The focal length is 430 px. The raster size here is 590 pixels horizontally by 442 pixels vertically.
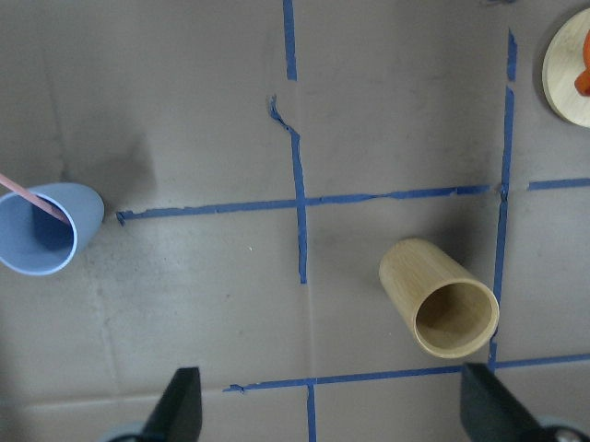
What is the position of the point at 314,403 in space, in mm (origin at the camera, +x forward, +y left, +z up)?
(559, -19, -244)

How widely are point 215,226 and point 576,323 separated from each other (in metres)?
0.47

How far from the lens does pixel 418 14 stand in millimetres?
440

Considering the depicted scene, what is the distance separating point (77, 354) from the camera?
20.65 inches

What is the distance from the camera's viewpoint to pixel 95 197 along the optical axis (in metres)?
0.46

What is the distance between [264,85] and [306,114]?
0.05 m

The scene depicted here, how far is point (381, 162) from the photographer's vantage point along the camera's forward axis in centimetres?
47.9

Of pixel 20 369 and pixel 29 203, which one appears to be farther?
pixel 20 369

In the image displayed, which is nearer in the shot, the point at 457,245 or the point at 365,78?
the point at 365,78

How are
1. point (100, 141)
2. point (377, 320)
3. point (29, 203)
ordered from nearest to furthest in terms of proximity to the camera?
point (29, 203) < point (100, 141) < point (377, 320)

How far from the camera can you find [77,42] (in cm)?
43.2

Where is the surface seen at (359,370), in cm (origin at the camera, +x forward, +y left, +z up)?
(54.9, -7.7, -19.7)

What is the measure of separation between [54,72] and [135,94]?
8.3 centimetres

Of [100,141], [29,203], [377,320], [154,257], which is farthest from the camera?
[377,320]

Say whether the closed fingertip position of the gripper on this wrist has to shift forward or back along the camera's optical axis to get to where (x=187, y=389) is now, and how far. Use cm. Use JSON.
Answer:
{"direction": "back", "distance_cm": 3.1}

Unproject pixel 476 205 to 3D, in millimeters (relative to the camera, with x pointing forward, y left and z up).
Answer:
(497, -205, 15)

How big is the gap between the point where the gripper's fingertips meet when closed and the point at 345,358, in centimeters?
40.4

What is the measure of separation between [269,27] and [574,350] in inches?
21.75

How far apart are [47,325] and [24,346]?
4.3cm

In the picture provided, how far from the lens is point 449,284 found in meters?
0.47

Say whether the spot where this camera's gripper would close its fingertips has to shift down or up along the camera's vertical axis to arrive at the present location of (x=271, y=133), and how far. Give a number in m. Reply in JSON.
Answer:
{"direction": "up", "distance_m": 0.152}

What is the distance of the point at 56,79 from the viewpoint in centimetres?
44.0

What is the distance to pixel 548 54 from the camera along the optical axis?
17.71 inches

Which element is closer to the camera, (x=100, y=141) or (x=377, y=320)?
(x=100, y=141)

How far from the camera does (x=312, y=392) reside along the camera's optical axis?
1.819ft

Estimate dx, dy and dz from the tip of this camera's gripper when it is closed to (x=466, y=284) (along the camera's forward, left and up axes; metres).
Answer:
(0.267, -0.156, -0.007)

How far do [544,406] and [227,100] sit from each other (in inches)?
22.67
